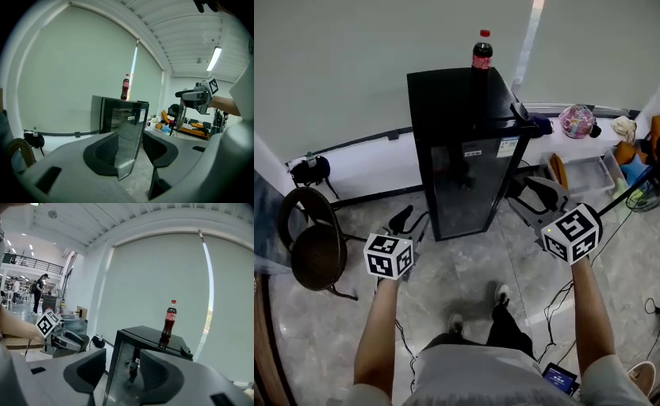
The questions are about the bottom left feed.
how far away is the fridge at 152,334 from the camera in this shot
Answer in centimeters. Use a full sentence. The range from the camera to the fridge at 152,334 is 44 cm.
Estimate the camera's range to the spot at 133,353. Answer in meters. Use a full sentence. The z-distance from the camera to the spot at 133,353 is 0.33 m.
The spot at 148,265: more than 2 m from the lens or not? no
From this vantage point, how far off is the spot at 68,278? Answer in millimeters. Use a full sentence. From the lens, the spot at 68,278 is about 4140 mm away.
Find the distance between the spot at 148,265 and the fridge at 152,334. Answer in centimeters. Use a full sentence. Going straight from the spot at 148,265 to the fridge at 152,334 covers 102 cm.
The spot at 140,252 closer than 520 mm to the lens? no
